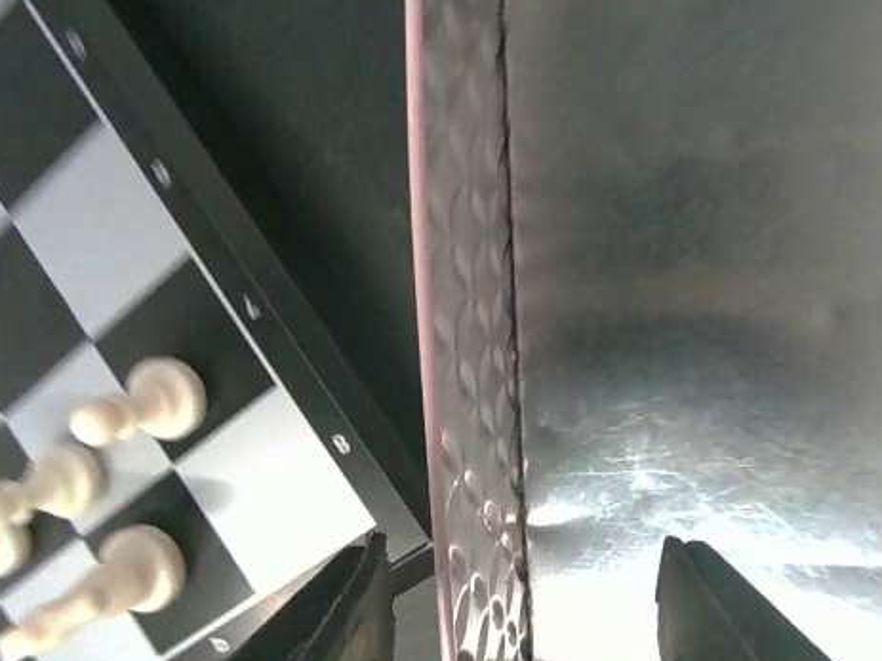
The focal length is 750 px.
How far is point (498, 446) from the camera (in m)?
0.129
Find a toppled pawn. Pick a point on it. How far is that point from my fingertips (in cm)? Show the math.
Where the fingertips would meet: at (524, 581), depth ~ 9.6 cm
Toppled pawn: at (160, 404), depth ~ 14.0 cm
Forward = object depth - fingertip depth = 14.0 - 9.6 = 4.4 cm
Right of the fingertips ~ -6.7 cm
Down from the fingertips ~ -1.8 cm
Total distance = sqrt(forward**2 + right**2 + down**2) = sqrt(4.4**2 + (-6.7)**2 + (-1.8)**2) = 8.2 cm
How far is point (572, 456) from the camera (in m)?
0.144
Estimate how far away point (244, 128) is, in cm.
15.5
